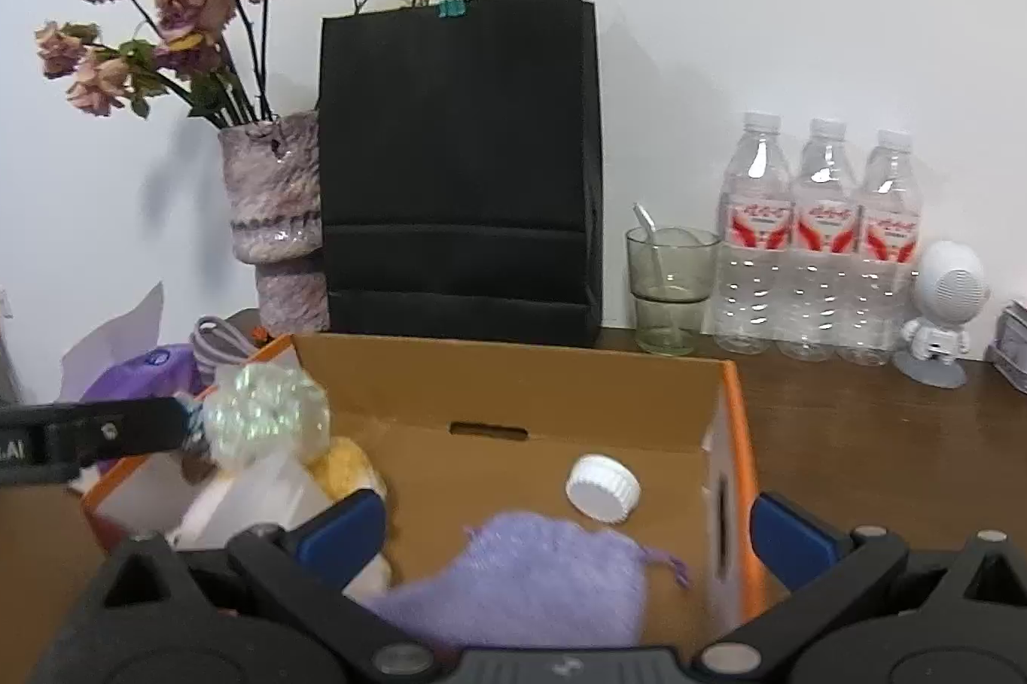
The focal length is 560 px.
> What gripper opening do I need for the white cap located at (602, 486)? I need it in cm. Reply in plain English.
Measured across, the white cap located at (602, 486) comes to 4.1 centimetres.
> The white cap located at (602, 486) vs the lilac knitted pouch, which is nearer the lens? Reply in plain English.
Of the white cap located at (602, 486) and the lilac knitted pouch, the shallower in depth is the lilac knitted pouch.
> Camera-to-black paper bag range? I need it in cm. Reply in plain English.
Along the camera's viewing axis, the black paper bag is 42.9 centimetres out.
